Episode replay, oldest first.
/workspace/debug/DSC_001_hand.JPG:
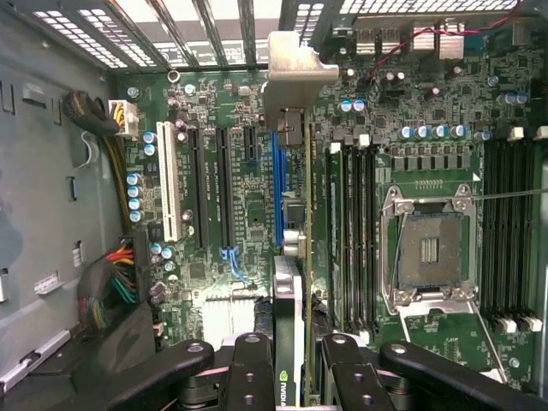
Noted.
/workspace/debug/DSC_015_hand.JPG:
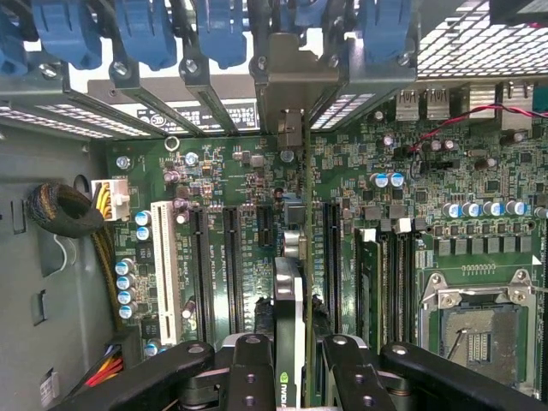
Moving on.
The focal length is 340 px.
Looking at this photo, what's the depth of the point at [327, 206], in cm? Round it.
21 centimetres
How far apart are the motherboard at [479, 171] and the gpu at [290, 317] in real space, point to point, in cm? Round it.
16 centimetres
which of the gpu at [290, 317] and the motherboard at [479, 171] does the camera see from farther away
The motherboard
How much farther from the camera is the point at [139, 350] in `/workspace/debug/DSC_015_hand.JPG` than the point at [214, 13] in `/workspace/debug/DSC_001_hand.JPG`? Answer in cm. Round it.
4 centimetres
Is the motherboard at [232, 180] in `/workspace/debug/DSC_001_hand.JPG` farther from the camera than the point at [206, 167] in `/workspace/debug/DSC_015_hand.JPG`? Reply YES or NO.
YES
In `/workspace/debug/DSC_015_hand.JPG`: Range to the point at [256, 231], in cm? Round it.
21 centimetres
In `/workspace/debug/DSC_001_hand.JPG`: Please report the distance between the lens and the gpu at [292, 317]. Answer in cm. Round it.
13 centimetres
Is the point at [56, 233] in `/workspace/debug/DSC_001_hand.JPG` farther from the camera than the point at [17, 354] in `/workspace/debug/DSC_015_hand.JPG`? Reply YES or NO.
YES
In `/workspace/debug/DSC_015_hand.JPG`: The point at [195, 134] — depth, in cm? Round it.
20 centimetres
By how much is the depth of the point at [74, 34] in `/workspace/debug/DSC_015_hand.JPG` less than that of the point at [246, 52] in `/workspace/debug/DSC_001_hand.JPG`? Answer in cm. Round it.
14 centimetres
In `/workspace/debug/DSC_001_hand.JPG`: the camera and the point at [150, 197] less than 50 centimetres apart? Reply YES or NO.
YES
